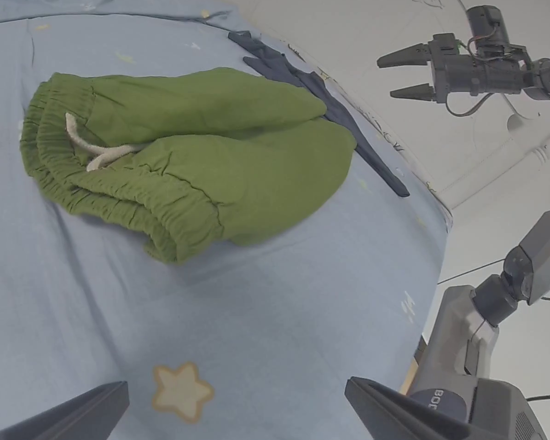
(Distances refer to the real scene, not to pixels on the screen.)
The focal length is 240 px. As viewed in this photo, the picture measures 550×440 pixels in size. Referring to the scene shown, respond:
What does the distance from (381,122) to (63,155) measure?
1.02 metres

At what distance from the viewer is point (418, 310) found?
31.1 centimetres

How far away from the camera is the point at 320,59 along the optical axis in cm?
101.0

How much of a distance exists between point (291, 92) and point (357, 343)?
35.6 centimetres

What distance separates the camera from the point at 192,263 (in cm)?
16.0

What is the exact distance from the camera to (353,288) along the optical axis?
0.807 ft

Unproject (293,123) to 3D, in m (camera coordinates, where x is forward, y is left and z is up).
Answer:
(0.366, -0.031, 0.148)

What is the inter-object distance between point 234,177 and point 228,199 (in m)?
0.02

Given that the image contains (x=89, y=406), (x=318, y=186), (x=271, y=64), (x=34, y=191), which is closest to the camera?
(x=89, y=406)

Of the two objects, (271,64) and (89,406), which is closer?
(89,406)

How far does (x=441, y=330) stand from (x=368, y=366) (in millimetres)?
227

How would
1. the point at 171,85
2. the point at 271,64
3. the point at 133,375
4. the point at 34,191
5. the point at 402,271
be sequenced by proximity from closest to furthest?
the point at 133,375 < the point at 34,191 < the point at 171,85 < the point at 402,271 < the point at 271,64

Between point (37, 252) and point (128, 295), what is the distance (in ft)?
0.22

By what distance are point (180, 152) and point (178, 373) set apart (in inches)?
5.46

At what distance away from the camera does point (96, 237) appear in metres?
0.13

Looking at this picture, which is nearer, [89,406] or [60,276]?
[89,406]

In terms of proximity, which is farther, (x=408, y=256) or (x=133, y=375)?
(x=408, y=256)

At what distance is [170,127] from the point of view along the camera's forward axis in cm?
17.5

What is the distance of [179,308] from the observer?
135mm

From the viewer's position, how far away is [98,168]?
132 mm

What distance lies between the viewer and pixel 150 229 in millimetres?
114

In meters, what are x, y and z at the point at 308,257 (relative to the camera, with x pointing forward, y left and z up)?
(0.232, -0.033, -0.036)

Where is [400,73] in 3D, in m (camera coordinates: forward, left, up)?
(0.821, -0.482, 0.564)
